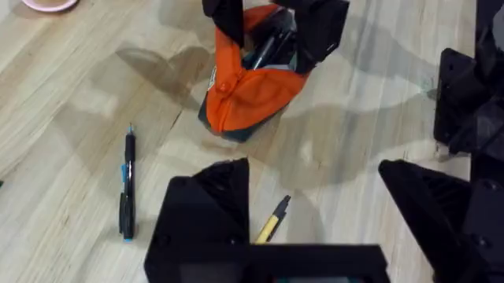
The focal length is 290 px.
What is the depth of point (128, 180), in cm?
34.7
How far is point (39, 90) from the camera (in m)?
0.373
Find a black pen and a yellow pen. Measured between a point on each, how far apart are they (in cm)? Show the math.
Black pen: at (127, 205), depth ≈ 33.6 cm
Yellow pen: at (279, 215), depth ≈ 36.7 cm
Difference across the image ≈ 18.2 cm
Depth difference = 36.7 - 33.6 = 3.1 cm
Straight-line distance = √(difference across the image² + depth difference²) = √(18.2² + 3.1²) = 18.5 cm
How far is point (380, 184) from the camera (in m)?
0.418
